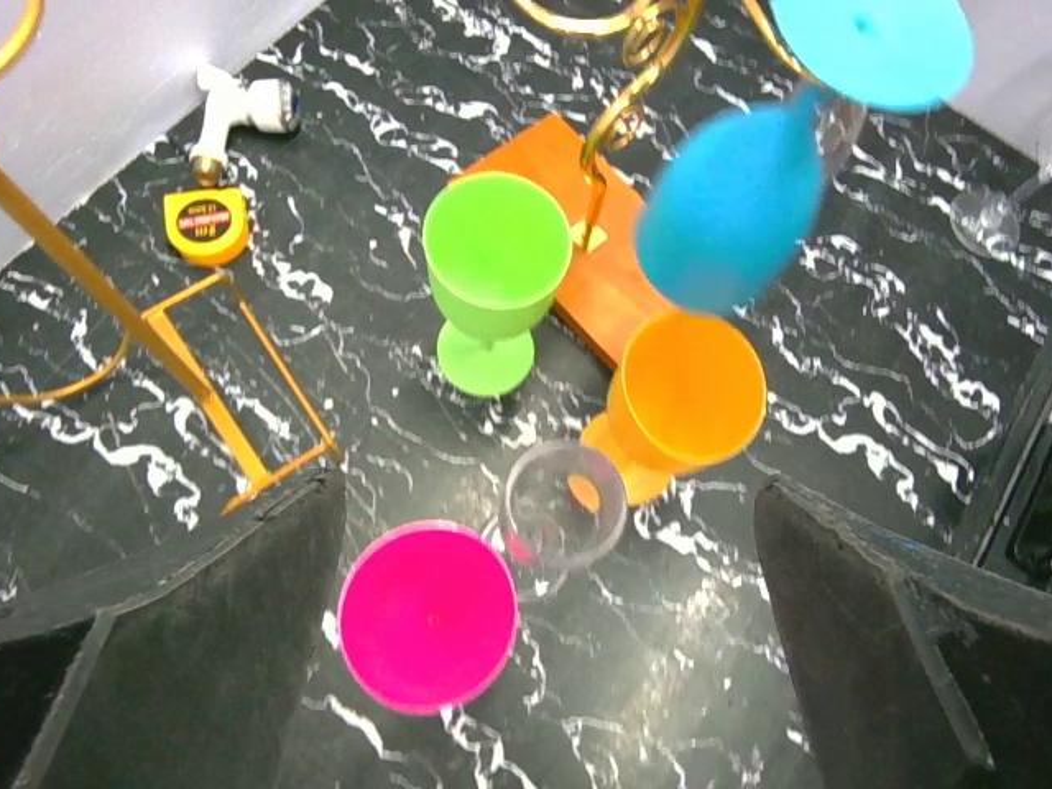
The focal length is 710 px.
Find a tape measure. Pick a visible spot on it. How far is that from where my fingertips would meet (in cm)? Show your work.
Where the fingertips would meet: at (545, 486), depth ≈ 14.9 cm
Tape measure: at (204, 212), depth ≈ 53.6 cm
Ahead = object depth - fingertip depth = 53.6 - 14.9 = 38.7 cm
Right of the fingertips ≈ -26.5 cm
Down from the fingertips ≈ -16.1 cm
Total distance = √(ahead² + right² + down²) = √(38.7² + (-26.5)² + (-16.1)²) = 49.6 cm
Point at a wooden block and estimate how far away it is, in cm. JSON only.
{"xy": [607, 296], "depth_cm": 55.9}
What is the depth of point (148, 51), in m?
0.529
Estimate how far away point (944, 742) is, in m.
0.077
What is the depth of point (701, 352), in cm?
41.6
